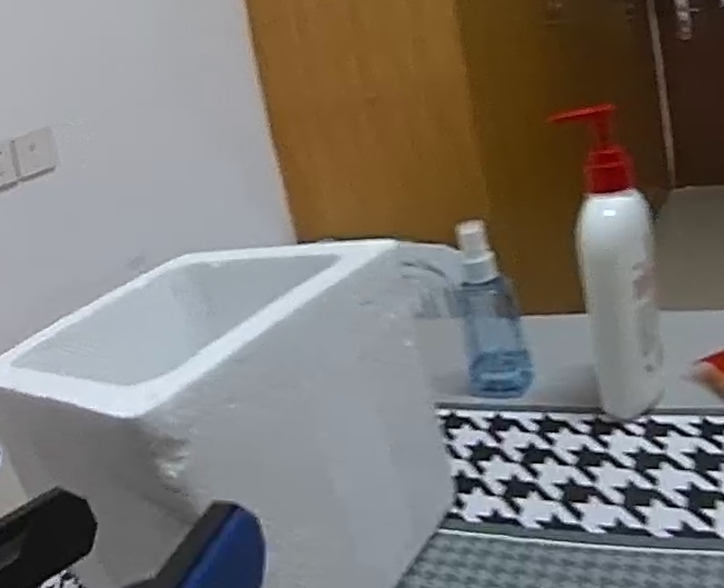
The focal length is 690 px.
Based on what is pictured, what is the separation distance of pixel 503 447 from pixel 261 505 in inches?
8.45

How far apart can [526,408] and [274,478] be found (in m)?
0.248

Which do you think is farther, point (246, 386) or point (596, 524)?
point (596, 524)

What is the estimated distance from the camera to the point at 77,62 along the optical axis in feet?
4.227

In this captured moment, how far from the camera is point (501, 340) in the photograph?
0.482 m

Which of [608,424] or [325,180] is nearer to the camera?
[608,424]

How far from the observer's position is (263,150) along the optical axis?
1772 mm

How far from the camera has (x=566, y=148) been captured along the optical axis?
2.018m

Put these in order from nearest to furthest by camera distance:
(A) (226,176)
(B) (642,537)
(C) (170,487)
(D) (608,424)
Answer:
(C) (170,487)
(B) (642,537)
(D) (608,424)
(A) (226,176)

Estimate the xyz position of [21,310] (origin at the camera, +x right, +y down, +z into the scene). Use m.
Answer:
(-0.671, 0.026, 1.208)

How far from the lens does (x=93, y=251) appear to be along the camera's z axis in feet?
4.438

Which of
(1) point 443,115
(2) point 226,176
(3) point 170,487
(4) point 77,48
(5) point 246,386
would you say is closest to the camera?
(3) point 170,487

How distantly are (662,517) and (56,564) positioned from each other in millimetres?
293

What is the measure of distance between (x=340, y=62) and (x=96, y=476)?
58.47 inches

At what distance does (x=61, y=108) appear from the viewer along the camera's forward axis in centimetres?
127.0

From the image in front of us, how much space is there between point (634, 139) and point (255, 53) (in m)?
1.867

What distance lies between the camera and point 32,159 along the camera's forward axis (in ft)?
4.015

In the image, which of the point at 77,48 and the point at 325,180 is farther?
the point at 325,180

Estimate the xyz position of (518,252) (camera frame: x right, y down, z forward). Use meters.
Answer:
(0.395, -0.105, 1.695)

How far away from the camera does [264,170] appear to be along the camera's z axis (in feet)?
5.833

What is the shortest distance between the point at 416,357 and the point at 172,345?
0.162 meters

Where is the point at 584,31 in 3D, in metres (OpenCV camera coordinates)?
(0.755, -0.954, 2.226)

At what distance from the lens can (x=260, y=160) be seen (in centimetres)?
176.3
